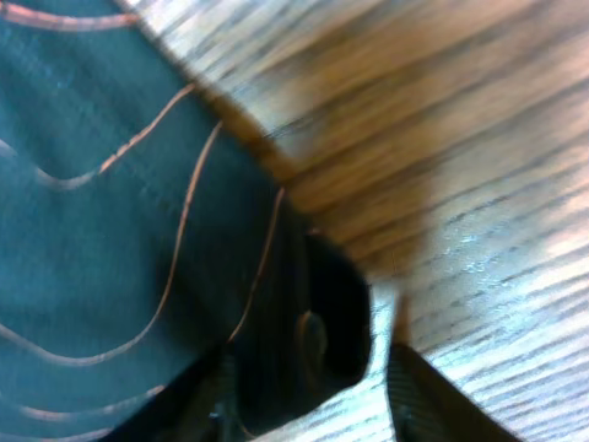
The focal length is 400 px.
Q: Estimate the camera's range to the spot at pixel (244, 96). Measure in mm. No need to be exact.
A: 75
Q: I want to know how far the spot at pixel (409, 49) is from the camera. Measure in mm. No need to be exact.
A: 69
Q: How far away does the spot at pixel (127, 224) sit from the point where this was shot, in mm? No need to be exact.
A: 83
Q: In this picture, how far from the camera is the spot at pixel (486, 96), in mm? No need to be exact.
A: 70
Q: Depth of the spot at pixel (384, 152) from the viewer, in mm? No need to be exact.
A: 76
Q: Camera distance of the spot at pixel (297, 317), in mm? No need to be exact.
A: 86
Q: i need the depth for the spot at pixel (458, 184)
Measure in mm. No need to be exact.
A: 77
